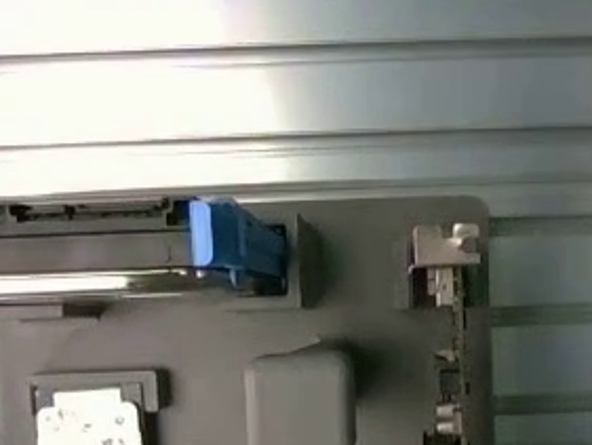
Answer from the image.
I want to know how far the surface at (x=409, y=368) is from the camera. -> Approx. 36.0 centimetres.
depth from camera for the surface at (x=199, y=176) -> Approx. 38.5 centimetres.
What is the depth value of the silver bracket at (x=443, y=256)? -> Approx. 24.4 centimetres.
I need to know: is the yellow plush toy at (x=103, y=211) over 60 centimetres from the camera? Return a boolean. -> Not visible.
